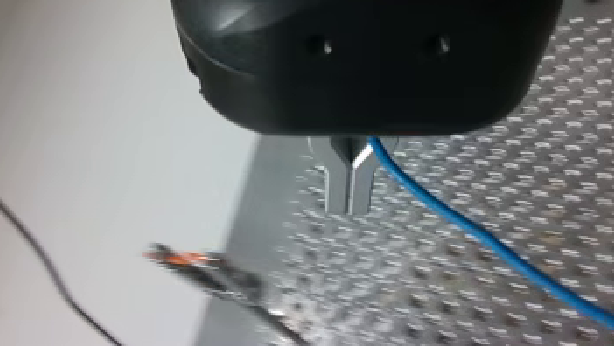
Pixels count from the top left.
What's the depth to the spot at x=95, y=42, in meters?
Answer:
Depth: 0.576 meters.
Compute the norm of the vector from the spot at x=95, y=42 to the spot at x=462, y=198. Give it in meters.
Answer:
They're about 0.422 meters apart.
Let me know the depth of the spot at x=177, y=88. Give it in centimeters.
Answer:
The spot at x=177, y=88 sits about 52.4 centimeters away.
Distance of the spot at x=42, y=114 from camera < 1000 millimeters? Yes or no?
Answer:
yes
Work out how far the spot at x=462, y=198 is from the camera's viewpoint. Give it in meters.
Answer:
Estimated at 0.384 meters.
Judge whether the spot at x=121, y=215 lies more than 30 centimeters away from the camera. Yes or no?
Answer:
yes
